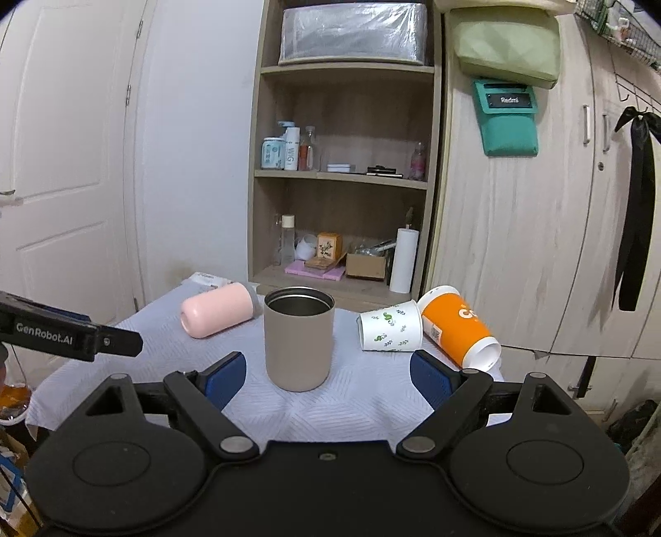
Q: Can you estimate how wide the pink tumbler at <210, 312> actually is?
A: Probably around 5.9 centimeters.
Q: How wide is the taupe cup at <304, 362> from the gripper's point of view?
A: About 7.3 centimeters, judging by the image.
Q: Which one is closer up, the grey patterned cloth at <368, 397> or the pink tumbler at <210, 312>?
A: The grey patterned cloth is closer to the camera.
